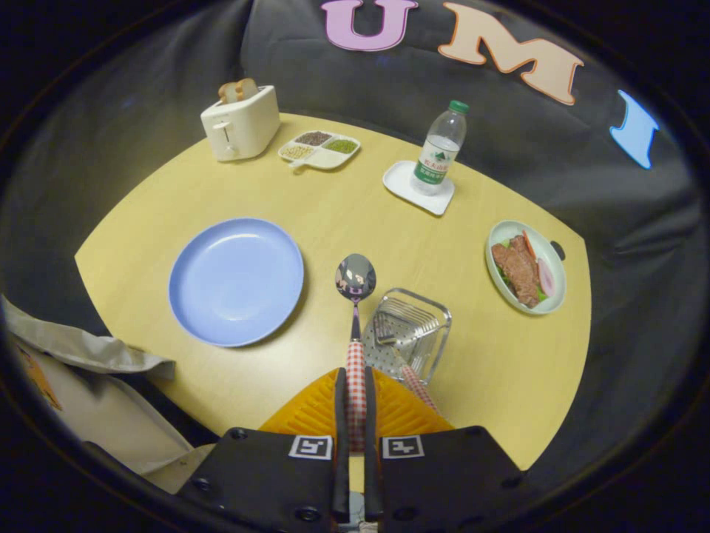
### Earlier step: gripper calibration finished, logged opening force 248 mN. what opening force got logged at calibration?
The logged opening force was 248 mN.

### Between pixel [379, 254] and the blue plate seen at [236, 280], what's closest to the camera?
The blue plate seen at [236, 280]

### Is it more than 30 cm from the camera to pixel [504, 227]? Yes or no?
Yes

### how far away is pixel [364, 132] from the camera in this shot
55.8 cm

### camera to the desk seen at [324, 223] distance pls
39.7 cm

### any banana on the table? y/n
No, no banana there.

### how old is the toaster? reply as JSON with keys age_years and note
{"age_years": null, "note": "can't tell the toaster's age from a photo"}

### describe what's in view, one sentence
A gripper holds a spoon with a red-and-white checked handle over a light wood table set with a blue plate, a clear container with a fork, a toaster with bread, a divided dish, a bottle on a white tray and a bowl of meat.

